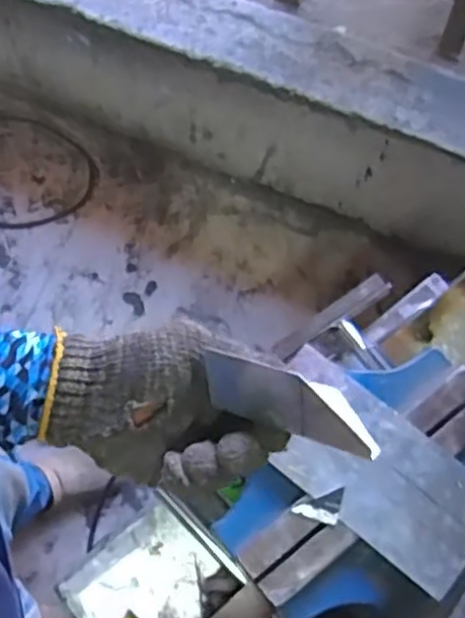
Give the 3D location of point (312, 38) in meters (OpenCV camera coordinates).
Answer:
(0.124, -0.440, 1.164)

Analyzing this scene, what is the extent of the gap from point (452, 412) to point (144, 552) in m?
0.392

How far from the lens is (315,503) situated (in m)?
0.580

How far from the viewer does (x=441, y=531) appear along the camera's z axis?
1.902ft

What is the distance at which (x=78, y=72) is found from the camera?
4.269 ft

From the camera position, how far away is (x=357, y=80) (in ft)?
3.791

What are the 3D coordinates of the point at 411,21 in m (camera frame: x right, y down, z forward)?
(0.319, -0.524, 1.326)

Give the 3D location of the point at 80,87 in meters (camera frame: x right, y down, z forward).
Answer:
(-0.303, -0.436, 1.349)

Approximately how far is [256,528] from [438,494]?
150 millimetres

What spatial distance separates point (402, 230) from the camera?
4.621 feet

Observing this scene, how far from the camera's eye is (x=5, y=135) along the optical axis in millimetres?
1441

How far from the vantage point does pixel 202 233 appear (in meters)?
1.472

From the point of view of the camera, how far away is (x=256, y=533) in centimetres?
57.7

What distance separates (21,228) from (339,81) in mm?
699

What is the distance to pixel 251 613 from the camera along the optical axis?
30.36 inches

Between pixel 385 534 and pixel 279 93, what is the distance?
0.786m
